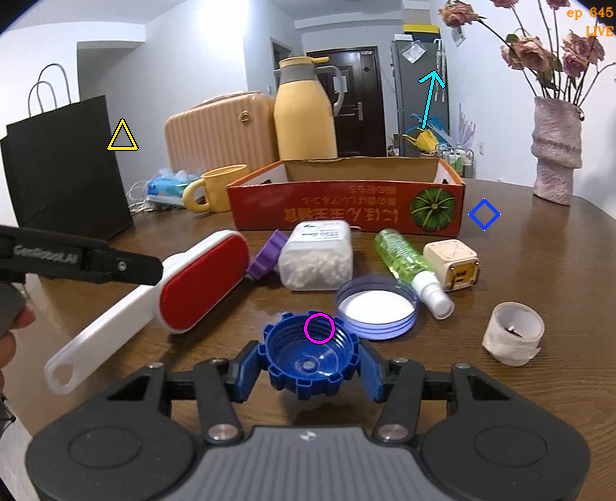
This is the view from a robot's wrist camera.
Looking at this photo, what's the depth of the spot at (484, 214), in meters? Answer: 0.414 metres
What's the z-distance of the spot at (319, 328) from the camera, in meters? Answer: 0.147 metres
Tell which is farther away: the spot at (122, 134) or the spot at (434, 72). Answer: the spot at (122, 134)
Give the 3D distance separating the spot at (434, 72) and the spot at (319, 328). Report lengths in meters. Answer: 3.249 metres
